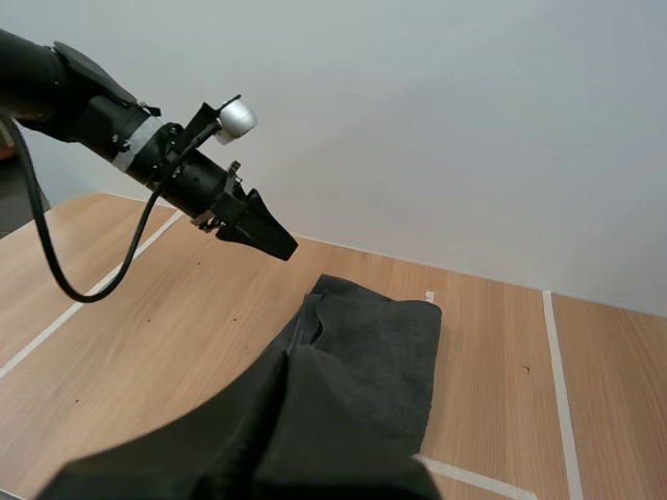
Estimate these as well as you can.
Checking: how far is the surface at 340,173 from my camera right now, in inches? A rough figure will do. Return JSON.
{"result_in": 23}
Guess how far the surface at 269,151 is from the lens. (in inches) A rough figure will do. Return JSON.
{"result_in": 23}
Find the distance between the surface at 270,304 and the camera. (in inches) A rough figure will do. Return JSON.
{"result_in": 22}
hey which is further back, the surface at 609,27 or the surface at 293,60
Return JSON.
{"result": "surface at 293,60"}
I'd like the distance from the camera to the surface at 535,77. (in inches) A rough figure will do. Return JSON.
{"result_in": 17}
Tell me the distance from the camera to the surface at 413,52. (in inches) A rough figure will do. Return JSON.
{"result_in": 18}
